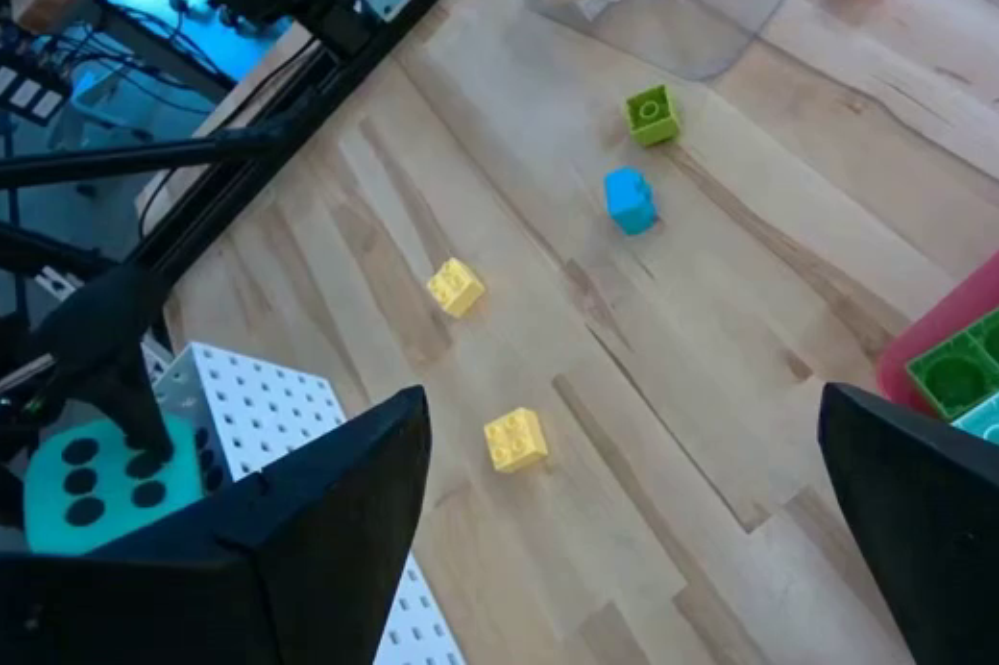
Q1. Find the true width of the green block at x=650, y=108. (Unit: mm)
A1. 34 millimeters

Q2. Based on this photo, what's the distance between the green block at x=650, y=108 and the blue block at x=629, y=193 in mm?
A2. 73 millimeters

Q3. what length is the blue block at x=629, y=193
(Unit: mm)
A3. 43 millimeters

